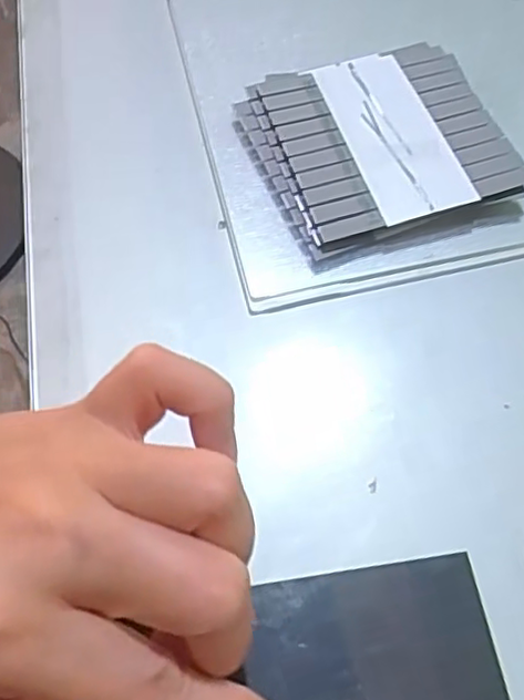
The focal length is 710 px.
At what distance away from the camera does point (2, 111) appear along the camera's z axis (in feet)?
4.06

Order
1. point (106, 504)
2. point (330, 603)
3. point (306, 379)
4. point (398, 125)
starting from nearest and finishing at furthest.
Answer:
point (106, 504)
point (330, 603)
point (306, 379)
point (398, 125)

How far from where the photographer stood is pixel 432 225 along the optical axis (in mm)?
251

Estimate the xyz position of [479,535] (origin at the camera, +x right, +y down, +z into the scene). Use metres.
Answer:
(0.063, 0.054, 0.212)

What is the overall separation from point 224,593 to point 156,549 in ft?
0.06

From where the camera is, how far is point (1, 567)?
0.507 feet

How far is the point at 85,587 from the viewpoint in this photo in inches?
6.23

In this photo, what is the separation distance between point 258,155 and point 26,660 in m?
0.18

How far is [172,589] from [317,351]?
105mm

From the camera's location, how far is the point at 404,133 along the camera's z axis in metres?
0.26

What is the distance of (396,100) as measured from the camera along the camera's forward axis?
0.27 meters

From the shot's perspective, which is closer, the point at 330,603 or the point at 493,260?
the point at 330,603

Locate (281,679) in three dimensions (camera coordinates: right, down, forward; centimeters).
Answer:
(0.5, 8.8, 19.6)

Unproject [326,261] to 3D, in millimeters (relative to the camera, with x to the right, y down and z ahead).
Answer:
(22, -31, 246)

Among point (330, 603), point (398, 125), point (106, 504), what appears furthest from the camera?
point (398, 125)

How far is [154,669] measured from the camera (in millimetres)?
167

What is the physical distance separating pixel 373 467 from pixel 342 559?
29 mm

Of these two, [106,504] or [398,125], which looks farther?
[398,125]

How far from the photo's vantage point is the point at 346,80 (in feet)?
0.90

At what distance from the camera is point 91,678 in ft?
0.52

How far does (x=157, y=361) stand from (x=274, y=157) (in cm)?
11.5

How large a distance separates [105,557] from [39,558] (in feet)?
0.05

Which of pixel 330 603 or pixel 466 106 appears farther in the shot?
pixel 466 106
